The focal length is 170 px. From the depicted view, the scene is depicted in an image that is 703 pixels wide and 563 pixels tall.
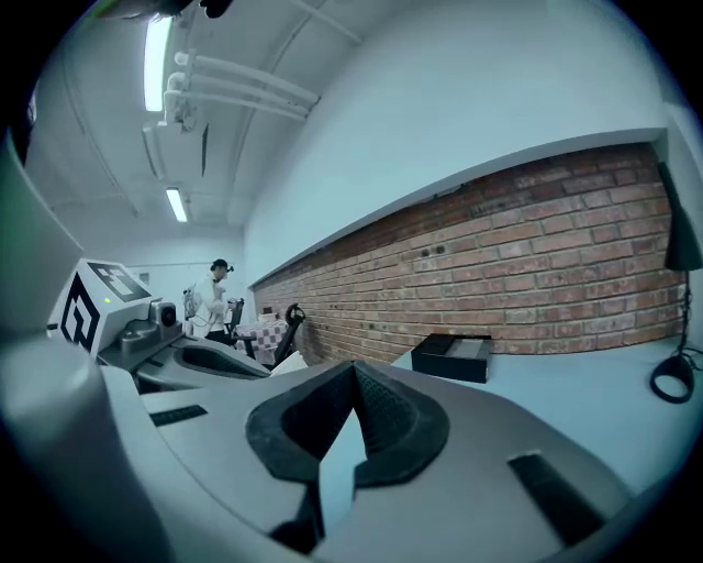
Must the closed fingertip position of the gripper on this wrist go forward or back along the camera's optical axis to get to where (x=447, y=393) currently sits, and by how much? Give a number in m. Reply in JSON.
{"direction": "back", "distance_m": 0.048}

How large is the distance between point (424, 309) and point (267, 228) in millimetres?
2175

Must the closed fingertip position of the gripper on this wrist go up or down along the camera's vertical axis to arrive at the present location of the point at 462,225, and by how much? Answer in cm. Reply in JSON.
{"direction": "up", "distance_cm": 26.5}

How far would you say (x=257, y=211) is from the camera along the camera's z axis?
252.9cm

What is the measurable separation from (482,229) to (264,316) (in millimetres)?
2527

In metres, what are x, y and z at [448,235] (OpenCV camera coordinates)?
(0.387, -0.180, 0.618)

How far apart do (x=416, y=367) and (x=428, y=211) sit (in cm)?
63.9

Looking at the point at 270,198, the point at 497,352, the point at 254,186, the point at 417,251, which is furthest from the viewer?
the point at 254,186

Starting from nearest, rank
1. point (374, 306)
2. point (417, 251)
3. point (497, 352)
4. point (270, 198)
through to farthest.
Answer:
point (497, 352) → point (417, 251) → point (374, 306) → point (270, 198)

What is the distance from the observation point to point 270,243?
6.346 ft

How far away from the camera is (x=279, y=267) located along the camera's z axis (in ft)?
5.965

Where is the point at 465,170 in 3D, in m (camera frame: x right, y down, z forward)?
(0.369, -0.363, 0.435)

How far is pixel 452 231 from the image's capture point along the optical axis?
0.606 meters

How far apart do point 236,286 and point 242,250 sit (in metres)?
0.963

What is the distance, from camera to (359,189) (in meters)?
0.782

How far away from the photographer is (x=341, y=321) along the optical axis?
118.2 centimetres

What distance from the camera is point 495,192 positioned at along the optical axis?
0.460m

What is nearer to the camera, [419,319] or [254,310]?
[419,319]

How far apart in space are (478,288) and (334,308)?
949 mm

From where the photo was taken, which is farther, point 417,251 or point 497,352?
point 417,251

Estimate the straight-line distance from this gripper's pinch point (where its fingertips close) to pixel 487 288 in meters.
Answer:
0.649

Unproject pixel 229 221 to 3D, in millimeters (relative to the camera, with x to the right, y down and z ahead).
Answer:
(-3202, -1477, 3504)

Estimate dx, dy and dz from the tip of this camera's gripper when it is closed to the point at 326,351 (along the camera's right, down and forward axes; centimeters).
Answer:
(-23.6, 57.2, 125.8)

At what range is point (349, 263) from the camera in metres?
1.076

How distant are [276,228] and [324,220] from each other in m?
1.036

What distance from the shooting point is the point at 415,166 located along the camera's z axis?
554 millimetres
